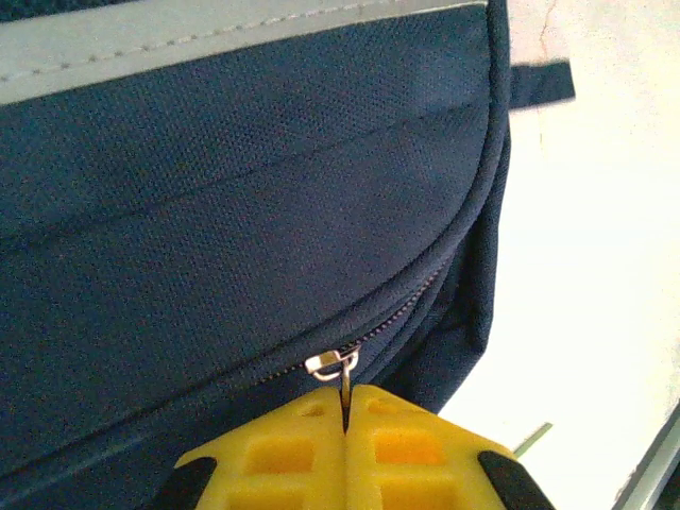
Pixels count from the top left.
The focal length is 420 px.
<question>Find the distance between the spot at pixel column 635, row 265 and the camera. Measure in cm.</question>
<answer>Its depth is about 29.6 cm.</answer>
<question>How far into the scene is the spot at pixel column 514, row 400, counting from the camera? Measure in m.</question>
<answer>It's about 0.241 m away.</answer>
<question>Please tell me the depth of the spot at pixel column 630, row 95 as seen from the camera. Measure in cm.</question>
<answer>Roughly 29.3 cm.</answer>
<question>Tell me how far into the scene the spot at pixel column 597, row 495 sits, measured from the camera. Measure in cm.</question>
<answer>The camera is 27.5 cm from the spot at pixel column 597, row 495.</answer>
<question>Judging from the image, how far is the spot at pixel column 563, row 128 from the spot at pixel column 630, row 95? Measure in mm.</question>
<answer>Just about 80 mm.</answer>
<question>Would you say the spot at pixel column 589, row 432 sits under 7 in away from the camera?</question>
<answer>No</answer>
